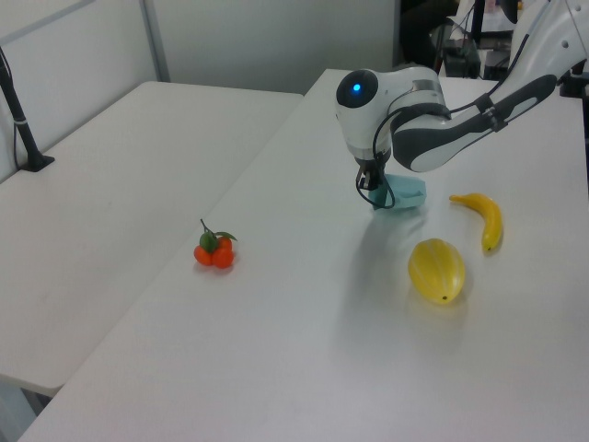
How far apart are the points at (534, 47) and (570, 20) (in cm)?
5.4
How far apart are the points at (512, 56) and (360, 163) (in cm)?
34.7
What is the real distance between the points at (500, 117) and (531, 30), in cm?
12.6
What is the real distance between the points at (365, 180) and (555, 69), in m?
0.41
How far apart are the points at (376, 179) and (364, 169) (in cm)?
7.8
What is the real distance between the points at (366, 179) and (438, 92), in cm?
25.8
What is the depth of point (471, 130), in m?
0.85
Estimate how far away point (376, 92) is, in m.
0.88
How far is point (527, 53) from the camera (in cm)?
80.1
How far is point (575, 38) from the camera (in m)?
0.78
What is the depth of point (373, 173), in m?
1.11
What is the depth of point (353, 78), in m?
0.90
